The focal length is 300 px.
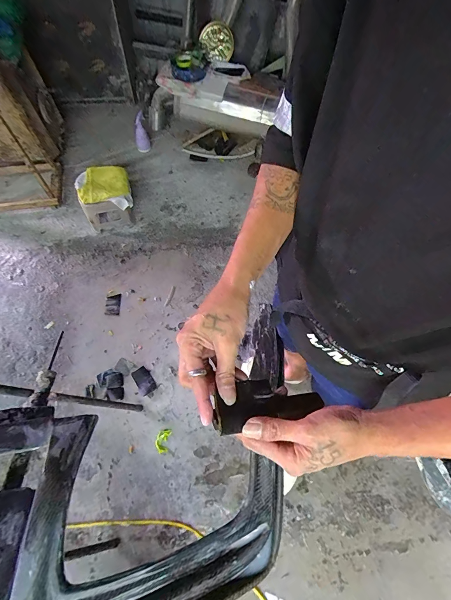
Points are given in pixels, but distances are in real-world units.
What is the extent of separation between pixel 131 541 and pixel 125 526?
0.051 meters

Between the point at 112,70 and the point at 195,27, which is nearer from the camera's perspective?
the point at 112,70

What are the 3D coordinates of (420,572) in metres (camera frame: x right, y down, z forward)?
(0.702, 0.984, 1.096)

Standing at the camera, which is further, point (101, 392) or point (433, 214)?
point (101, 392)

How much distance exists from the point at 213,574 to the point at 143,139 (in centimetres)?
189.9

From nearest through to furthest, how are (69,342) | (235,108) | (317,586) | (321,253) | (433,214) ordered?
(433,214)
(321,253)
(317,586)
(69,342)
(235,108)

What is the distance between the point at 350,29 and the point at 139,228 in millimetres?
1523

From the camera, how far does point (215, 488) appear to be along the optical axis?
1.176 m

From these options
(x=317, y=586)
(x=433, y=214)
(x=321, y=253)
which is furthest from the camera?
(x=317, y=586)

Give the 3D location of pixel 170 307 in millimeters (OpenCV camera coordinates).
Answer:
(-269, 35, 1479)

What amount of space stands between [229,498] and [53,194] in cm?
180.7

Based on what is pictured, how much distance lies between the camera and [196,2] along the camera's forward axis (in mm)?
1462

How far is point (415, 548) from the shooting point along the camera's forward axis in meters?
1.119

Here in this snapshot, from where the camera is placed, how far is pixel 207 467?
3.963ft

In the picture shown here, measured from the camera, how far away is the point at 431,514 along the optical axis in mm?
1159

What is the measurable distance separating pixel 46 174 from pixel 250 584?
6.805 ft

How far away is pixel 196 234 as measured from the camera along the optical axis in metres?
1.620

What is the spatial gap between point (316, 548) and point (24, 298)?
168.6 centimetres

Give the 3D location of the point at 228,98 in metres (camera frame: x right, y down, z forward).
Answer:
(0.017, -1.031, 1.556)

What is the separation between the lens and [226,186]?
1.711 meters

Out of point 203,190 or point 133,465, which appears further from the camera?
point 203,190

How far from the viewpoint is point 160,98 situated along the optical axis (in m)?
1.639

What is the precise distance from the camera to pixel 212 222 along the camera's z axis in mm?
1645
